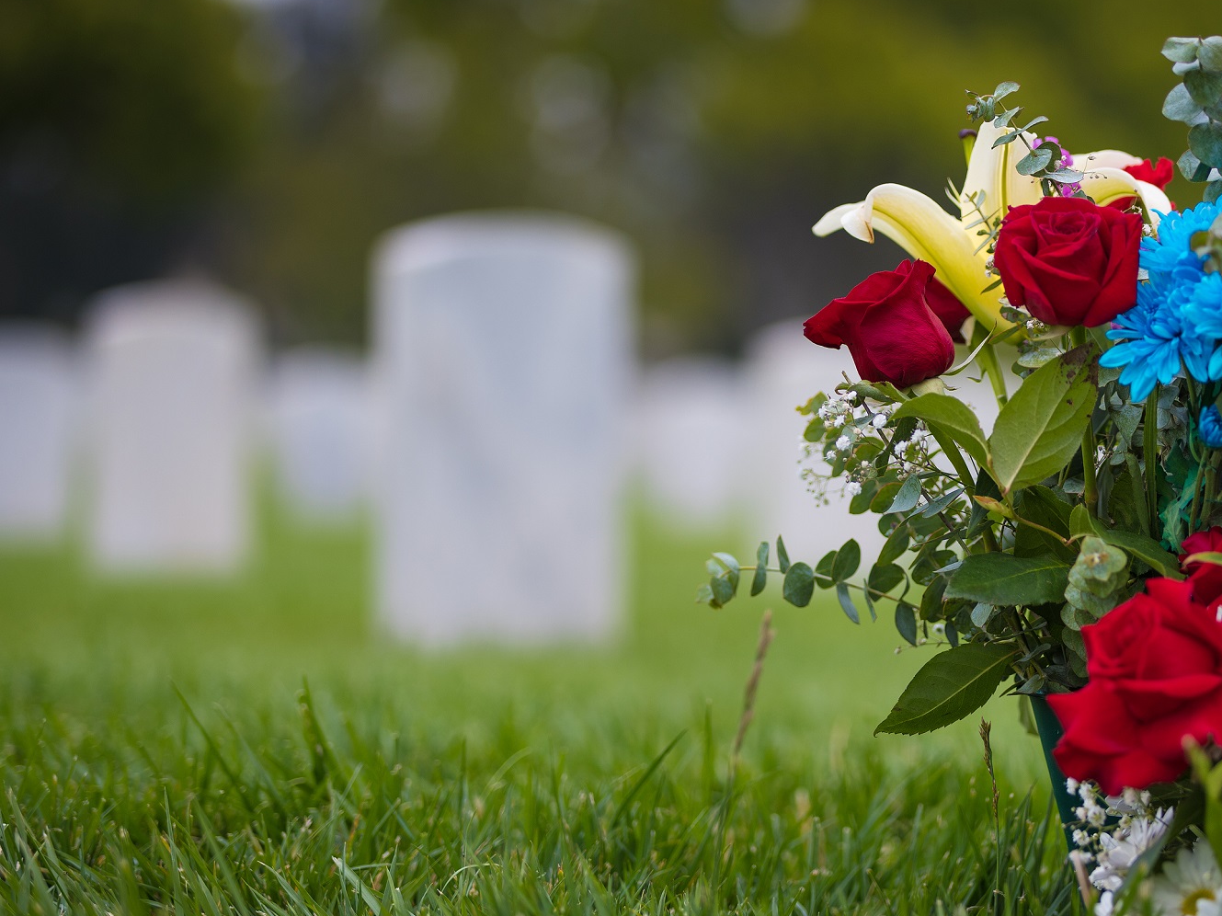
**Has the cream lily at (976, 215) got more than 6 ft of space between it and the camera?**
no

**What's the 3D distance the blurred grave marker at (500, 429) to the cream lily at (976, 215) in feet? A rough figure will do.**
5 ft

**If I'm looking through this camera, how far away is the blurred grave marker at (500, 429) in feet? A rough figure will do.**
8 ft

